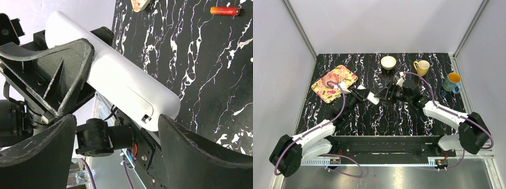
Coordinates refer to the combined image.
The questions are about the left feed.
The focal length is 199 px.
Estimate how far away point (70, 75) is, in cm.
17.6
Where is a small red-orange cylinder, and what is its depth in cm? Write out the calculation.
Pixel: (224, 10)
Endpoints: (210, 11), (240, 11)
Size in pixels = 240 - 210 = 30 px
Actual size ≈ 4.3 cm
Depth = focal length · actual size / size in pixels = 199 · 4.3 / 30 = 28.5 cm
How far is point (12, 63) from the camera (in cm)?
20.4
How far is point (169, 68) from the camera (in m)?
0.40
